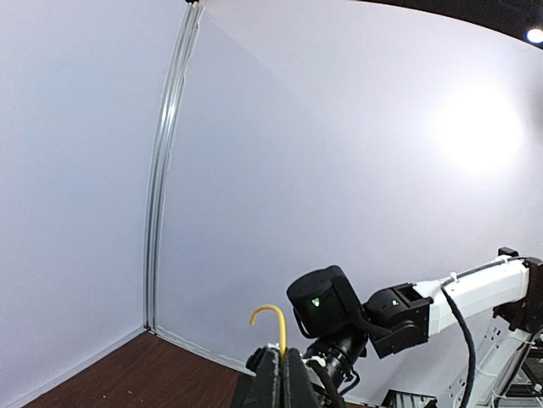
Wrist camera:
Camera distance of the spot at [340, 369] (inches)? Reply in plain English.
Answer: The distance from the camera to the spot at [340, 369] is 10.9 inches.
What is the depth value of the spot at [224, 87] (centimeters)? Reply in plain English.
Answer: In camera coordinates, the spot at [224, 87] has a depth of 65.1 centimeters.
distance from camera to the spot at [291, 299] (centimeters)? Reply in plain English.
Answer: The spot at [291, 299] is at a depth of 30.7 centimeters.
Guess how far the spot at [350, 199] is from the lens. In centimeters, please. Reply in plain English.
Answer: The distance between the lens and the spot at [350, 199] is 59.2 centimeters.
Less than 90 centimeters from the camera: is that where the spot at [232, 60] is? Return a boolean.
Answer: True
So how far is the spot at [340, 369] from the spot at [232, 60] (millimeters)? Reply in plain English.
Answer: The direct distance between the spot at [340, 369] and the spot at [232, 60] works out to 684 millimeters.
